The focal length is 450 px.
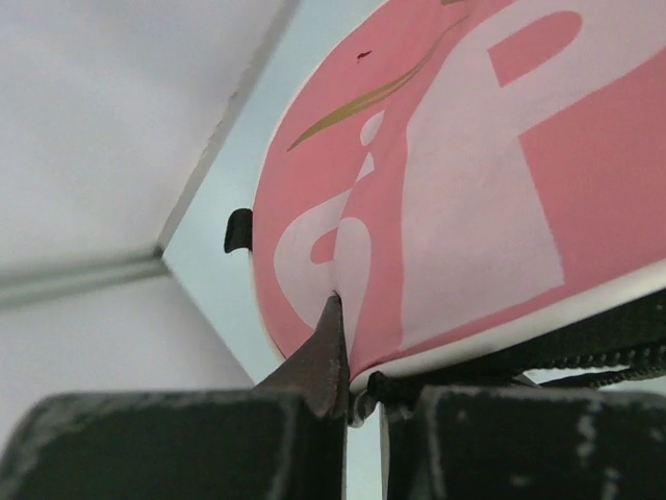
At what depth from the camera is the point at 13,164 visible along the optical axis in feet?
1.232

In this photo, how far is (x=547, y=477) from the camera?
0.029 meters

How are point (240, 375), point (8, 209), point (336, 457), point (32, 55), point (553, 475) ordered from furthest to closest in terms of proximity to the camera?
point (240, 375), point (8, 209), point (32, 55), point (336, 457), point (553, 475)

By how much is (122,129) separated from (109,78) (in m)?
0.053

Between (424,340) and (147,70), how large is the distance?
0.380 metres

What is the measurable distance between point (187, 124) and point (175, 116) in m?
0.018

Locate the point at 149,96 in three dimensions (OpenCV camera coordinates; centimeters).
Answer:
(-15.8, -13.3, 40.4)

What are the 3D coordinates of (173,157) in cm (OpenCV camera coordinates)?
(-16.3, -9.5, 47.8)

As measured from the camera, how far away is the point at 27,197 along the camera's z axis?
408mm

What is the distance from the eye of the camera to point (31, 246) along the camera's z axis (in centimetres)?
45.1

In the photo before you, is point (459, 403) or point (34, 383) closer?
point (459, 403)

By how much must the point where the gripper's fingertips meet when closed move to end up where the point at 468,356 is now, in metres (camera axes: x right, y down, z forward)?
(0.013, 0.002, -0.068)

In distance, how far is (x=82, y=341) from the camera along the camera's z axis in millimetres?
477

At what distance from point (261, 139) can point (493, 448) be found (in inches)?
17.08

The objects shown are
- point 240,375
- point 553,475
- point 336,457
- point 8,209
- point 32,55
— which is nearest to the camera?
point 553,475

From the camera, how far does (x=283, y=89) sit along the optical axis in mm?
417

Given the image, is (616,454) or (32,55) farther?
(32,55)

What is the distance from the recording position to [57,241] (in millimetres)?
467

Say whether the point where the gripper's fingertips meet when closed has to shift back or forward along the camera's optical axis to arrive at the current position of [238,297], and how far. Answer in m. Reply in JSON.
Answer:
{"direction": "forward", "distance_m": 0.339}

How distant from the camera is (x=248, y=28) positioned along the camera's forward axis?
41.3cm

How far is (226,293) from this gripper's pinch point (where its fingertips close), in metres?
0.373

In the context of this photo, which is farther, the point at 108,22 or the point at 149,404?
the point at 108,22

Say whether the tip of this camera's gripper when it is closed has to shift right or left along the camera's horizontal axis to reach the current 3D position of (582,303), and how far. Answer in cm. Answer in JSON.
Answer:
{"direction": "right", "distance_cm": 2.9}

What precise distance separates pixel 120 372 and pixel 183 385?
0.210 ft

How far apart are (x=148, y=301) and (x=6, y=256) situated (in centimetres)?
14.9

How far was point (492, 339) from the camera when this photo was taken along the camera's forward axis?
0.078 meters

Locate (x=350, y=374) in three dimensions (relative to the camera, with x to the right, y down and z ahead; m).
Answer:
(0.003, 0.024, 0.085)
